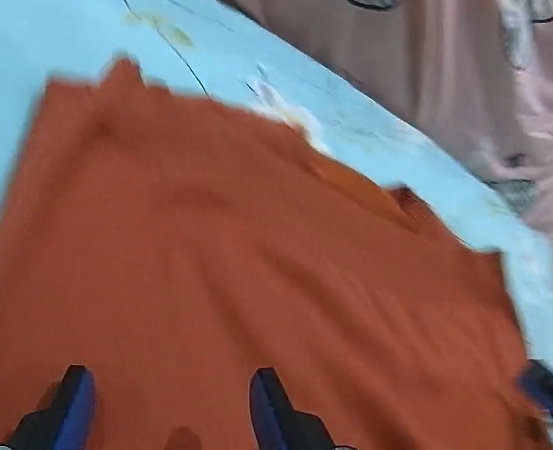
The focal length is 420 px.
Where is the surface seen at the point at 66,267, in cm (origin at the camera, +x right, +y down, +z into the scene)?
(-8.2, 1.6, 14.8)

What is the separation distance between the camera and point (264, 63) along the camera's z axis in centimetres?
39.0

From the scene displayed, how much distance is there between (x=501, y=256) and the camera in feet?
1.45

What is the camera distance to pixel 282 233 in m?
0.25

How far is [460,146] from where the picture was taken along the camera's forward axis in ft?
2.00

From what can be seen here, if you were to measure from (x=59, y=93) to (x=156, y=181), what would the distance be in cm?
7.8

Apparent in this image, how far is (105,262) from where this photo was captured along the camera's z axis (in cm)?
16.1

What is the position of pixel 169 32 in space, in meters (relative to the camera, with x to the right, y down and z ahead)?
(-0.082, -0.165, 0.321)

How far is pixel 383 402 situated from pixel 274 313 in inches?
3.02

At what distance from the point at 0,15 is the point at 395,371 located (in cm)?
34.5

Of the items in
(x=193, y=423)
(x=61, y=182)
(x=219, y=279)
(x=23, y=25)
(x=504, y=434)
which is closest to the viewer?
(x=193, y=423)

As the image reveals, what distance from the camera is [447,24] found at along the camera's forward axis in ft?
1.56

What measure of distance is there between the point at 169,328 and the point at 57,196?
0.247 ft

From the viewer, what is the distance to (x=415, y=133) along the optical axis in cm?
55.2

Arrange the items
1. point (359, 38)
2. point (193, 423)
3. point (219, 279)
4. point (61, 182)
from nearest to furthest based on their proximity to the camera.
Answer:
point (193, 423), point (61, 182), point (219, 279), point (359, 38)

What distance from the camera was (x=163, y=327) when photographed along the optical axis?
16.1cm

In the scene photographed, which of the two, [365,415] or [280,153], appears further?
[280,153]

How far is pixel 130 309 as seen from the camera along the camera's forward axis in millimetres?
157

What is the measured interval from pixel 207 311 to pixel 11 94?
161 mm

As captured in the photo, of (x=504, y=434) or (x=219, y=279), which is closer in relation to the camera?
(x=219, y=279)

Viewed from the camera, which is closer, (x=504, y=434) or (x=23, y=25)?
(x=23, y=25)

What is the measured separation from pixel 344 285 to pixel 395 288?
0.07 metres

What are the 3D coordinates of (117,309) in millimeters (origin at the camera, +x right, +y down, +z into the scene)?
(-62, 33, 153)
